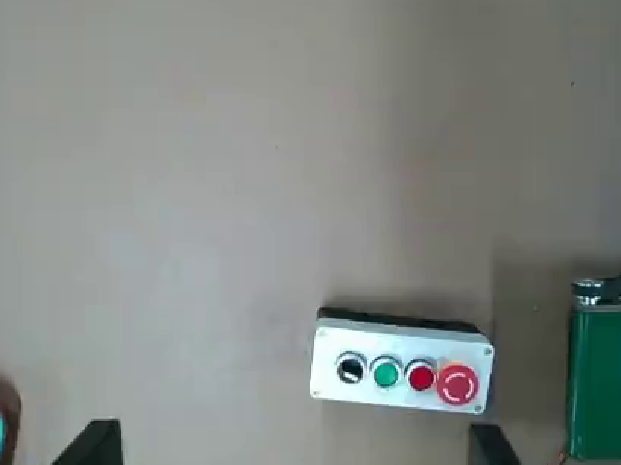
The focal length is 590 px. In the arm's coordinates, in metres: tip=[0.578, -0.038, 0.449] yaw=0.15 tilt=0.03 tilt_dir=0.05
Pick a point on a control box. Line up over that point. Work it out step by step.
Control box: pixel (369, 357)
Spot straight below the gripper: (314, 233)
Error right in the picture: about 0.052 m
Error up in the picture: about -0.111 m
Picture right, in the arm's axes = (cos(yaw), sin(yaw)) = (cos(0.15), sin(0.15)) = (0.989, 0.149)
Picture up, in the arm's axes = (-sin(yaw), cos(yaw)) = (-0.149, 0.989)
Move = error right * picture right + error up * picture up = 0.052 * (0.989, 0.149) + (-0.111) * (-0.149, 0.989) = (0.068, -0.102) m
Target = tip + move = (0.578, -0.038) + (0.068, -0.102) = (0.646, -0.140) m
Distance to move = sqrt(0.068^2 + (-0.102)^2) = 0.123 m
Lined up before the move (within 0.02 m)? 0.123 >= 0.02, so no
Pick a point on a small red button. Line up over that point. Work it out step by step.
Small red button: pixel (457, 383)
Spot straight below the gripper: (314, 233)
Error right in the picture: about 0.131 m
Error up in the picture: about -0.129 m
Picture right, in the arm's axes = (cos(yaw), sin(yaw)) = (cos(0.15), sin(0.15)) = (0.989, 0.149)
Picture up, in the arm's axes = (-sin(yaw), cos(yaw)) = (-0.149, 0.989)
Move = error right * picture right + error up * picture up = 0.131 * (0.989, 0.149) + (-0.129) * (-0.149, 0.989) = (0.149, -0.108) m
Target = tip + move = (0.578, -0.038) + (0.149, -0.108) = (0.727, -0.146) m
Distance to move = sqrt(0.149^2 + (-0.108)^2) = 0.184 m
Lined up before the move (within 0.02 m)? 0.184 >= 0.02, so no
